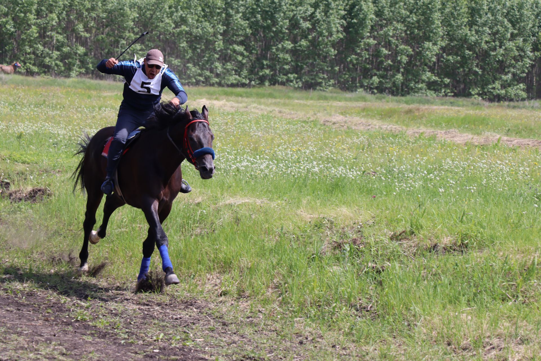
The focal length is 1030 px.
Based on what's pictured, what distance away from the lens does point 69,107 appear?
152 ft

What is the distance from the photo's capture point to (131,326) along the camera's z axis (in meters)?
10.6

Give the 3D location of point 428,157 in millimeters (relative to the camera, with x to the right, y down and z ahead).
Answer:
(4190, -617, 27437)

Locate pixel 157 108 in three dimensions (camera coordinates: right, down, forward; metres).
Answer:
(-1.42, -0.90, 12.96)

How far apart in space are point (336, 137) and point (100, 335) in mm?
26985

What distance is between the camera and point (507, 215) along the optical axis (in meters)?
15.1

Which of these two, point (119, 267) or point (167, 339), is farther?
point (119, 267)

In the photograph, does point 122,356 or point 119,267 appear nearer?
point 122,356

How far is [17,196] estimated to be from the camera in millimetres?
20594

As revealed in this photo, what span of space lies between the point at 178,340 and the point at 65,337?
1070 mm

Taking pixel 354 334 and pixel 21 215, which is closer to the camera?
pixel 354 334

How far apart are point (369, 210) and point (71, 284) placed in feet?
17.3

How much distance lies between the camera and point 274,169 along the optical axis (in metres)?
22.5

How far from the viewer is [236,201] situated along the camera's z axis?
18125 mm

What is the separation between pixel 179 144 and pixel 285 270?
2168 millimetres

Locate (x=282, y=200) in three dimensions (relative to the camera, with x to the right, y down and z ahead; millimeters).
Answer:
(215, 352, 18609)

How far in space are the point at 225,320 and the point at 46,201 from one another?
30.0 ft

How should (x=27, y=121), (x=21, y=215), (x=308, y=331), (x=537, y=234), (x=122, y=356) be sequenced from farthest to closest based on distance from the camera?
(x=27, y=121), (x=21, y=215), (x=537, y=234), (x=308, y=331), (x=122, y=356)

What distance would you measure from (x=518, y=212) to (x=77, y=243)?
6.90 metres

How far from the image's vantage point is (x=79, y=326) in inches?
407

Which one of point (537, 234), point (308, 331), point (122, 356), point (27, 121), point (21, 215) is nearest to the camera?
point (122, 356)

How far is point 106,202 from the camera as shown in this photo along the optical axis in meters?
14.9

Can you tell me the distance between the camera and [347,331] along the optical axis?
34.4 feet
